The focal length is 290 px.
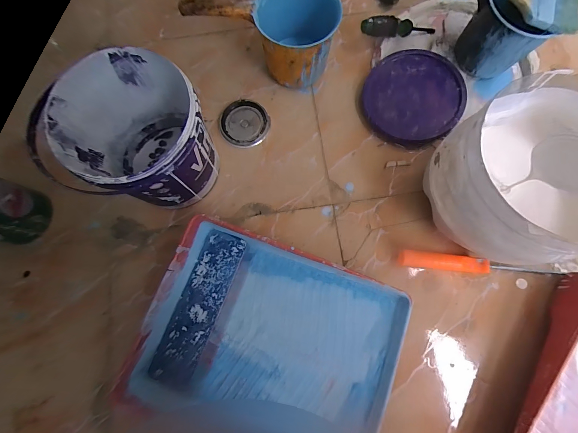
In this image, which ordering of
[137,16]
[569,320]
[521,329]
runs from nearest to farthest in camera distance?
[569,320], [521,329], [137,16]

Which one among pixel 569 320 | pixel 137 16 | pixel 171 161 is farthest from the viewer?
pixel 137 16

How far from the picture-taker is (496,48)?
0.489 m

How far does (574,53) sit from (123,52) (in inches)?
32.54

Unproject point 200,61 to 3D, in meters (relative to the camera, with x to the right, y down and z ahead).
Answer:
(-0.179, -0.313, 0.584)

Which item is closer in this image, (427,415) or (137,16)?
(427,415)

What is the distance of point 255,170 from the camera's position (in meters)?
0.542

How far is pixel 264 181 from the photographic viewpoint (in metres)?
0.538

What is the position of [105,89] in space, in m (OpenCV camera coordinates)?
(-0.269, -0.186, 0.422)

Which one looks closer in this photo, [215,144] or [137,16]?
[215,144]

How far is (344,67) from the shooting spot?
589 mm

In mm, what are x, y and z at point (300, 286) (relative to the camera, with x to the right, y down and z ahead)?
(18, 113, 466)

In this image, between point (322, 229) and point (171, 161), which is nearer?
point (171, 161)

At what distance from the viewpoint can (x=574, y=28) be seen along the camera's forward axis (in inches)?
17.22

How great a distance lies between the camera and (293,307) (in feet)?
1.498

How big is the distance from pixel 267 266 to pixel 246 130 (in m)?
0.266

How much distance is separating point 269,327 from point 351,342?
0.420ft

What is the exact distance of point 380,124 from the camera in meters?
0.534

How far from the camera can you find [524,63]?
566 mm

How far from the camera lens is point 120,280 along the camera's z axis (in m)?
0.487

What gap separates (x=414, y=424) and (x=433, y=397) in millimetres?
52

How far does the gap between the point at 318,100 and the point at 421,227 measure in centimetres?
31.0

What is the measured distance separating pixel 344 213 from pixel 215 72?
388mm
